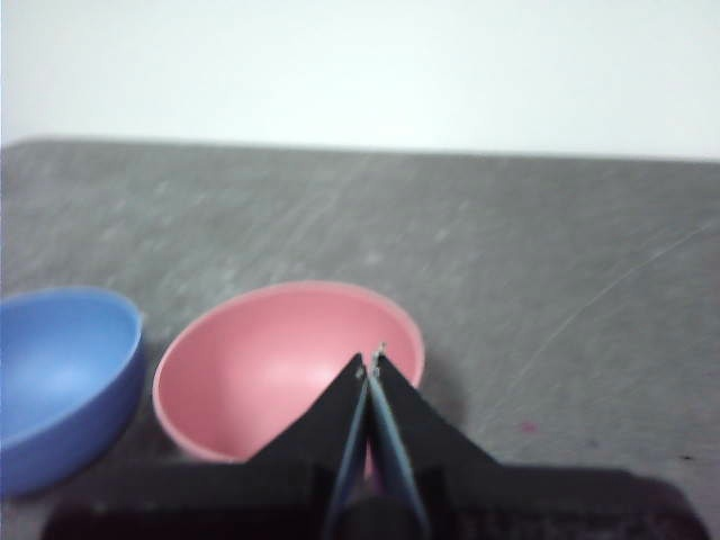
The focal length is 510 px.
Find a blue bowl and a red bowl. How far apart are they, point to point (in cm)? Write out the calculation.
Blue bowl: pixel (73, 365), depth ≈ 37.0 cm
Red bowl: pixel (243, 371), depth ≈ 34.7 cm
Difference in the image plane ≈ 12.8 cm
Depth difference = 37.0 - 34.7 = 2.3 cm
Distance = sqrt(difference in the image plane^2 + depth difference^2) = sqrt(12.8^2 + 2.3^2) = 13.0 cm
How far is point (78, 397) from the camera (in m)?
0.360
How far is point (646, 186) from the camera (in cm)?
65.0
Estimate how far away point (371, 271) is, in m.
0.504
